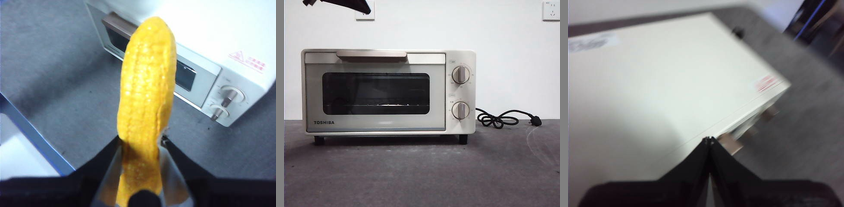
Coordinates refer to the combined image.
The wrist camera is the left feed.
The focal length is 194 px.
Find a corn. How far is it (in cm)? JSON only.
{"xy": [147, 99], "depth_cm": 10.7}
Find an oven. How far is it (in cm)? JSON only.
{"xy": [241, 38], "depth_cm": 27.9}
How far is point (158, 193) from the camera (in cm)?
12.6
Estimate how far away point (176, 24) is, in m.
0.299
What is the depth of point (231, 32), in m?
0.285
